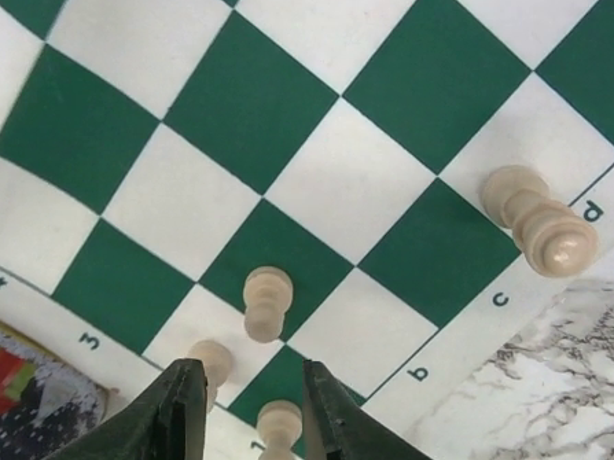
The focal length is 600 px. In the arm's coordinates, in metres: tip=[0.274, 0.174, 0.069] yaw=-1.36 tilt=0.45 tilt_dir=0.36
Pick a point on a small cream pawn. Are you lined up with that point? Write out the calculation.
Small cream pawn: at (279, 416)
Where the gripper would land: (262, 316)
Gap right in the picture: about 0.004 m
Gap up in the picture: about -0.047 m
Picture right, in the arm's axes = (cos(yaw), sin(yaw)) = (cos(-1.36), sin(-1.36)) = (0.209, -0.978)
Picture up, in the arm's axes = (-sin(yaw), cos(yaw)) = (0.978, 0.209)
Move = gap right * picture right + gap up * picture up = 0.004 * (0.209, -0.978) + (-0.047) * (0.978, 0.209) = (-0.045, -0.014) m
New position = tip + move = (0.274, 0.174) + (-0.045, -0.014) = (0.229, 0.160) m
Distance to move = sqrt((-0.045)^2 + (-0.014)^2) = 0.047 m
Lined up (within 0.02 m)? 0.047 >= 0.02, so no
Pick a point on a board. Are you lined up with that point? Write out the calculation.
Board: at (92, 135)
Where the gripper would land: (262, 316)
Gap right in the picture: about -0.051 m
Gap up in the picture: about 0.050 m
Picture right, in the arm's axes = (cos(yaw), sin(yaw)) = (cos(-1.36), sin(-1.36)) = (0.209, -0.978)
Picture up, in the arm's axes = (-sin(yaw), cos(yaw)) = (0.978, 0.209)
Move = gap right * picture right + gap up * picture up = -0.051 * (0.209, -0.978) + 0.050 * (0.978, 0.209) = (0.038, 0.060) m
New position = tip + move = (0.274, 0.174) + (0.038, 0.060) = (0.312, 0.234) m
Distance to move = sqrt(0.038^2 + 0.060^2) = 0.071 m
Lined up (within 0.02 m)? 0.071 >= 0.02, so no
